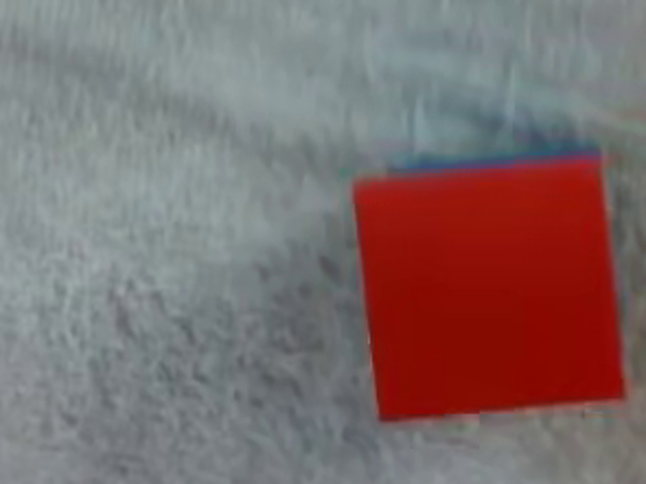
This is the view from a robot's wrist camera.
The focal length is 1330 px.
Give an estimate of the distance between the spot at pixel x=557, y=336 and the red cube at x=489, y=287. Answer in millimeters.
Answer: 15 mm
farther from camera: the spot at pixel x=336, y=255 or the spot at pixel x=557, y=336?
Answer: the spot at pixel x=336, y=255
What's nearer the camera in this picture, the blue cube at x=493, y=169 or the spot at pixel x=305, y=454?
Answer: the blue cube at x=493, y=169
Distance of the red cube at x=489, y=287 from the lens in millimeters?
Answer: 237 mm
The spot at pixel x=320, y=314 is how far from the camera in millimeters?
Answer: 283 mm
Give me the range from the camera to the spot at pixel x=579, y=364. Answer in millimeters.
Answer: 236 mm
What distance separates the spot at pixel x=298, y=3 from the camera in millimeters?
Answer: 277 mm
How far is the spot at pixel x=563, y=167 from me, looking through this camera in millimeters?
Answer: 236 mm
